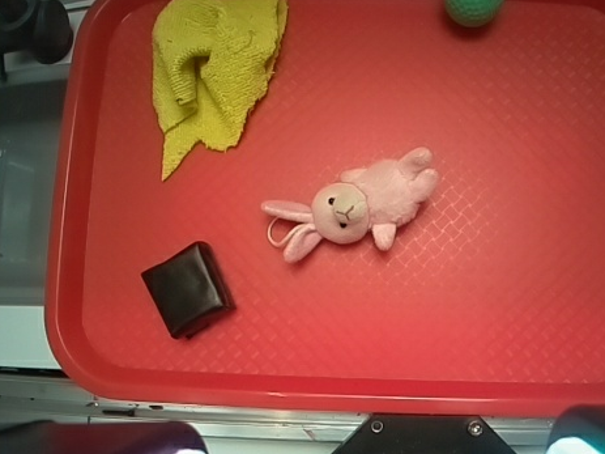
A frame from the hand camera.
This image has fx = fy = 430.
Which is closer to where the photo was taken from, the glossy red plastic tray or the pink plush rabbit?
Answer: the pink plush rabbit
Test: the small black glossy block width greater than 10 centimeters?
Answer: nope
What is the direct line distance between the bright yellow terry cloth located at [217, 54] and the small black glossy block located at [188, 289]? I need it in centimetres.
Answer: 16 centimeters
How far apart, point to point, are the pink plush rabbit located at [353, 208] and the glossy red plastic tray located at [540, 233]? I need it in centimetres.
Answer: 13 centimeters
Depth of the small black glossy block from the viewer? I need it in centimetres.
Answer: 26 centimeters
